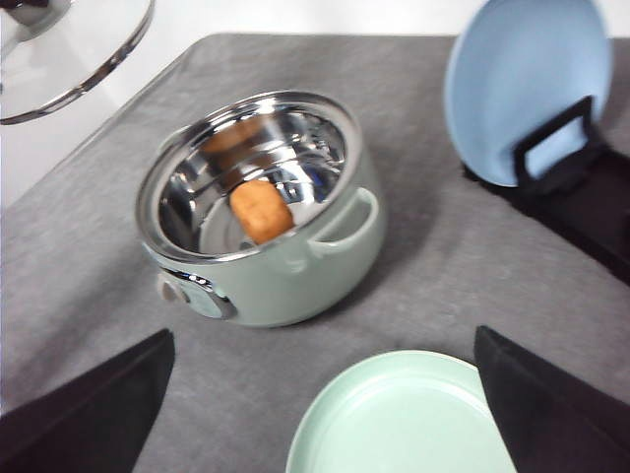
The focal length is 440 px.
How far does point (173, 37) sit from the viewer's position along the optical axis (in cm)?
112.2

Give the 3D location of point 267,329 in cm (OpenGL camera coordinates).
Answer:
(-6.0, -10.1, -47.5)

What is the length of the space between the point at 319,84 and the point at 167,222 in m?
0.416

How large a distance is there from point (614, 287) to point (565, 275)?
0.130 ft

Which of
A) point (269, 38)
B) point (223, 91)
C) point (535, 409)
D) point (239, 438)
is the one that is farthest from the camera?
point (269, 38)

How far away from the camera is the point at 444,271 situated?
456 millimetres

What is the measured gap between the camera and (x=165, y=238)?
42.3cm

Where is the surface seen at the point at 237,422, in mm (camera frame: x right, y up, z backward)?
(-81, -176, -421)

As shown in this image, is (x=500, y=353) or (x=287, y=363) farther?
(x=287, y=363)

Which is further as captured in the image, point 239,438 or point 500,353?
point 239,438

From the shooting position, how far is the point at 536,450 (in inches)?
3.73

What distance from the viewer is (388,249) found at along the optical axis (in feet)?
1.619

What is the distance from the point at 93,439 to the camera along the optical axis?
0.087 m

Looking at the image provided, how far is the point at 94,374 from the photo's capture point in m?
0.097

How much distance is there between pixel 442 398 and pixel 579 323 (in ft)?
0.446

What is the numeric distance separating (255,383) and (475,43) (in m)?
0.384

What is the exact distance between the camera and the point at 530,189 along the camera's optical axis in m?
0.454

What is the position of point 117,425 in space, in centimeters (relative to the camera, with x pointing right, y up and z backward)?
(-4.4, -4.1, -9.6)

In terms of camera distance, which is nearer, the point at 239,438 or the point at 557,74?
the point at 239,438

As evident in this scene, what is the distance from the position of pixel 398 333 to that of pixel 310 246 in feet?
0.427

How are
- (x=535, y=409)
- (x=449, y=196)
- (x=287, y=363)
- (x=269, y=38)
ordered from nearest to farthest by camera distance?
(x=535, y=409) < (x=287, y=363) < (x=449, y=196) < (x=269, y=38)

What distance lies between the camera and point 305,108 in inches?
19.05

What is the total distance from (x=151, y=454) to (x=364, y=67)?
0.626m
